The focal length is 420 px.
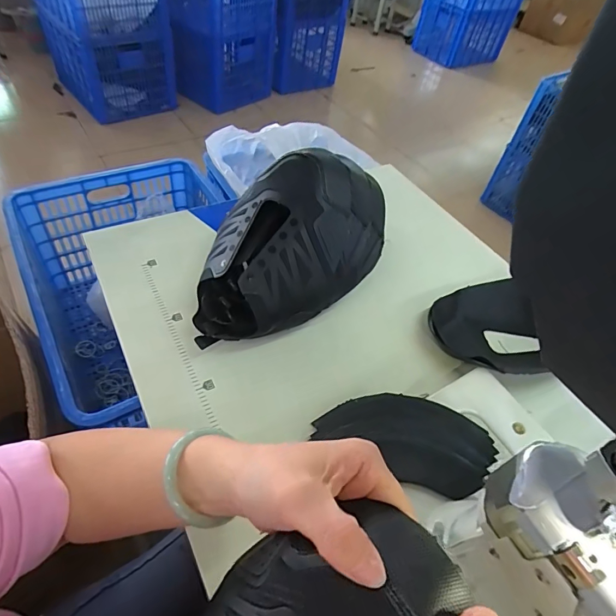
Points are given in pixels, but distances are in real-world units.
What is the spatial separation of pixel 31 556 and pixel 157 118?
2.477m

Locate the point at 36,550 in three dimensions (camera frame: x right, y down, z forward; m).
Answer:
(-0.184, 0.165, 0.287)

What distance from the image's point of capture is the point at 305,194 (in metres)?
0.444

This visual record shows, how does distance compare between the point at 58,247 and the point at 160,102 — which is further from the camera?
the point at 160,102

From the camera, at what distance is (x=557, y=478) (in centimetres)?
22.5

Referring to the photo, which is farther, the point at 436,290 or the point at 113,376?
the point at 113,376

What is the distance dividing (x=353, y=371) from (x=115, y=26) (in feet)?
7.365

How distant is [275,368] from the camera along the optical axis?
46.5 cm

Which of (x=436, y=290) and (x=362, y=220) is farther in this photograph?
(x=436, y=290)

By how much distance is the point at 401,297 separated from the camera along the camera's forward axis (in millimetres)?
555

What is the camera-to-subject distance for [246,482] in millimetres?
231

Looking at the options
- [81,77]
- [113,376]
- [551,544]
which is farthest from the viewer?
[81,77]

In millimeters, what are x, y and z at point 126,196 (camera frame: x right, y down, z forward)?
(-434, -266, 981)

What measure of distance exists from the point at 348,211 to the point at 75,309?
865mm

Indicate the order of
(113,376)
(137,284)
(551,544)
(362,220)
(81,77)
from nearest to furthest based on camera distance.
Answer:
(551,544), (362,220), (137,284), (113,376), (81,77)

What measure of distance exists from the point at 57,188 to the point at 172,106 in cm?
173.7

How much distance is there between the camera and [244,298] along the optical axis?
43.3 cm

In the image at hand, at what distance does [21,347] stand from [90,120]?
6.685 feet

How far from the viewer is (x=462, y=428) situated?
0.406m

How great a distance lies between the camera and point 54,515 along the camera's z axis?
29.0cm

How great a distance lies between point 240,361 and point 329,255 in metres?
0.152

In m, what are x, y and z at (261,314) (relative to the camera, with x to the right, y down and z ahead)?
(-0.050, 0.006, 0.447)

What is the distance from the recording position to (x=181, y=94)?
2507mm
